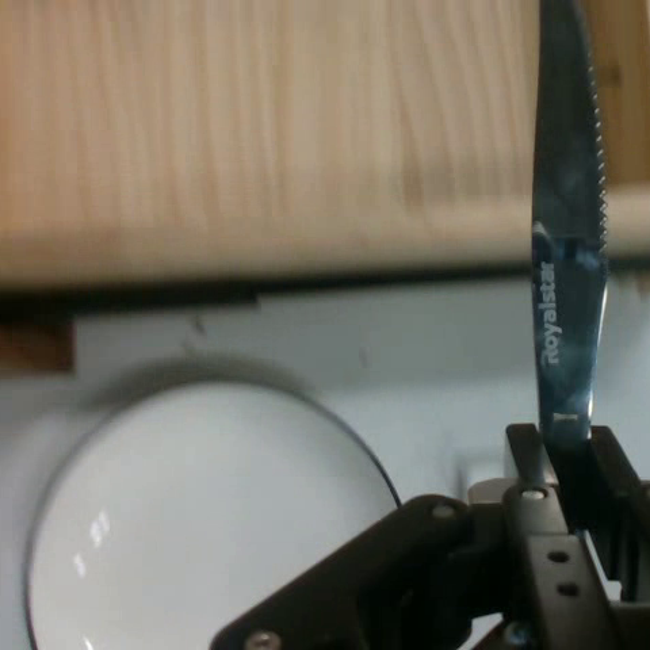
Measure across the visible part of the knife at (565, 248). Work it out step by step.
Physical size ~ 1.4 cm
Endpoints: (532, 248), (604, 248)
Apparent size = 604 - 532 = 72 px
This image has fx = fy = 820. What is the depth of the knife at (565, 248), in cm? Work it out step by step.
Depth = focal length * physical size / apparent size = 820 * 1.4 / 72 = 15.9 cm
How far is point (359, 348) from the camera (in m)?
0.418
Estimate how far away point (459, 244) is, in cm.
34.8
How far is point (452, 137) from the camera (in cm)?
42.8
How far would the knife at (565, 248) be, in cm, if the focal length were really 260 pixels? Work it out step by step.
Depth = focal length * physical size / apparent size = 260 * 1.4 / 72 = 5.1 cm
